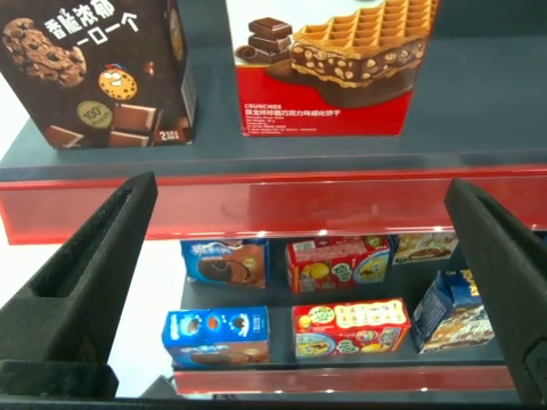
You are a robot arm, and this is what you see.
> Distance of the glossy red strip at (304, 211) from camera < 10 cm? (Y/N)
N
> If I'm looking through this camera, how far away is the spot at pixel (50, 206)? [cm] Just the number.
21.9
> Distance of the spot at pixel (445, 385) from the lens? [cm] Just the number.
52.0
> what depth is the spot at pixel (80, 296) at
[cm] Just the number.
7.9
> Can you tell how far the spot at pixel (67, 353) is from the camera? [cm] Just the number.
7.3
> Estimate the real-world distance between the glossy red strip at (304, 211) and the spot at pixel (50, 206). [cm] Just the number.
15.1
